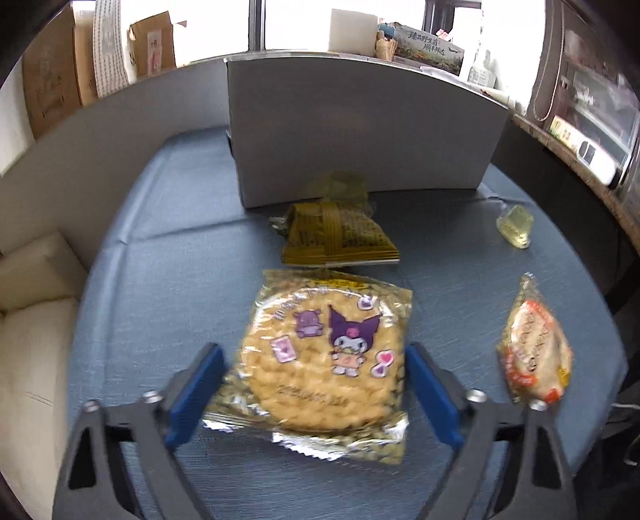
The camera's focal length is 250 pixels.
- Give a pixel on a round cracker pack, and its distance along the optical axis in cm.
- 320,352, 11 cm
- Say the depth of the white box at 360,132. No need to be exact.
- 16 cm
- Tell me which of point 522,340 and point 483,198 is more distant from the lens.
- Point 483,198
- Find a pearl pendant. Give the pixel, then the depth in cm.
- Not in this picture
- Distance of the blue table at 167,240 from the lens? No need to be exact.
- 17 cm
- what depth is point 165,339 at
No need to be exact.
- 12 cm
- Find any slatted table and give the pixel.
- No slatted table in view
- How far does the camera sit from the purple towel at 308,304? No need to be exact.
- Purple towel not found
